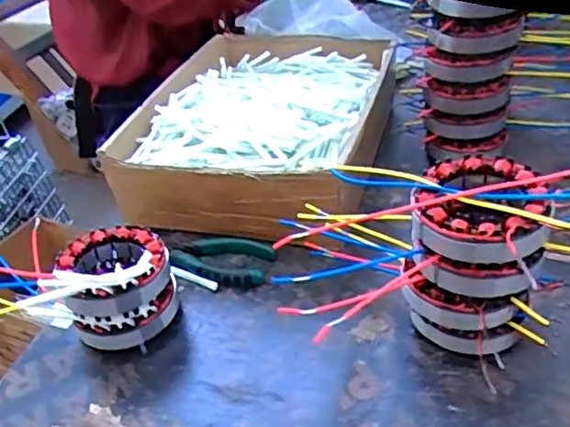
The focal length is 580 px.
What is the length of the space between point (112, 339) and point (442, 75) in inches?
15.62

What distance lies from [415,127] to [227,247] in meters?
0.255

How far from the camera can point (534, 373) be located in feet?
1.330

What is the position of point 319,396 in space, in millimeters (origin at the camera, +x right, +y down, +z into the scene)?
(25, 131, 412)

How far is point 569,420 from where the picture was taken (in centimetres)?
37.5

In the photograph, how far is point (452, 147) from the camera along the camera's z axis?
0.612 metres

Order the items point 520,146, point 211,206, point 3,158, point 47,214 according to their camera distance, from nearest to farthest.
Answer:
point 211,206 < point 520,146 < point 3,158 < point 47,214

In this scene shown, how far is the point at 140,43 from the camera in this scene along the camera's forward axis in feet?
3.088

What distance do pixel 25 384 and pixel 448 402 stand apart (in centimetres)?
31.5

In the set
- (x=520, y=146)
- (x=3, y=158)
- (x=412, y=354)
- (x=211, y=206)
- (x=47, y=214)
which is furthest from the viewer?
(x=47, y=214)

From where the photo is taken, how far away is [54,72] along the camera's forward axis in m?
1.156

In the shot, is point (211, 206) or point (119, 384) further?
point (211, 206)

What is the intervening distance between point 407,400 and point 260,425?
0.104m

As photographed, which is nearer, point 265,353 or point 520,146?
point 265,353

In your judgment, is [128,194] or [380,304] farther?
[128,194]

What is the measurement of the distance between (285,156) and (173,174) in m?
0.104

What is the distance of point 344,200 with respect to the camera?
50.7cm

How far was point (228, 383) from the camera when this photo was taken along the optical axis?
1.413 feet

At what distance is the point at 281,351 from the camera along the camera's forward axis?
0.445 m

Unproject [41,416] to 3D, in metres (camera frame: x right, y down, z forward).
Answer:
(-0.179, 0.149, 0.424)

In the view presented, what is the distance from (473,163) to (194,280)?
25.6 centimetres

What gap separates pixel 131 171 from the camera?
21.28 inches

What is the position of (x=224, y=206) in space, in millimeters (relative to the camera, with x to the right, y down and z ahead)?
(-55, -6, 525)
